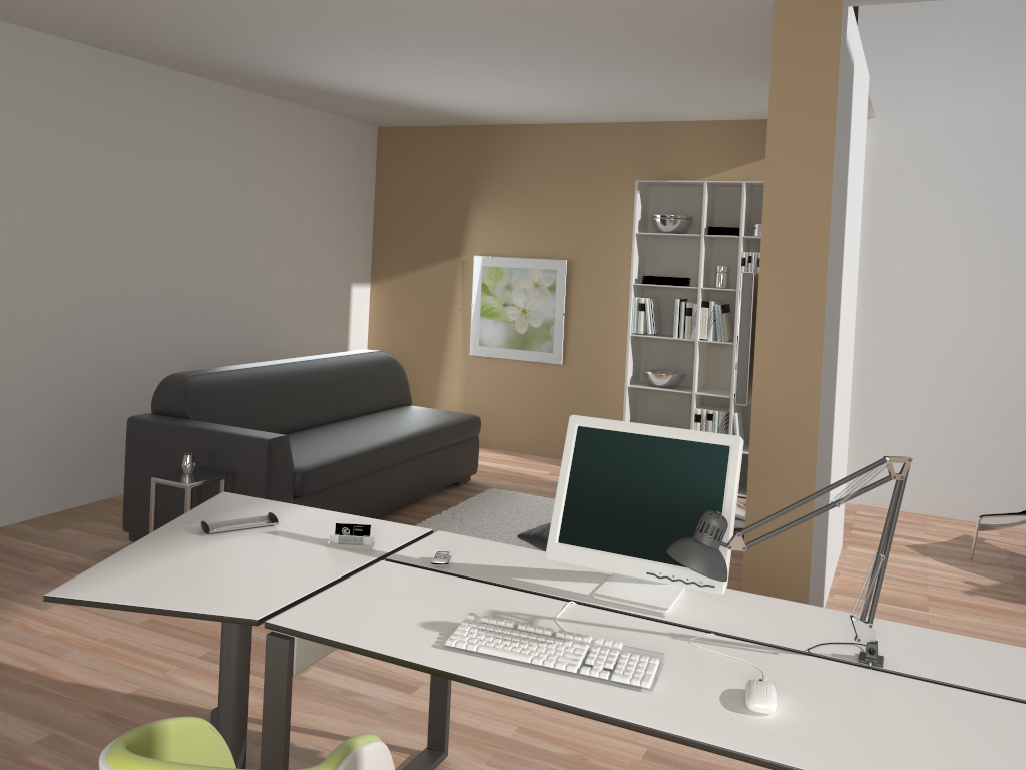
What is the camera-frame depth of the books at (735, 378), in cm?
612.0
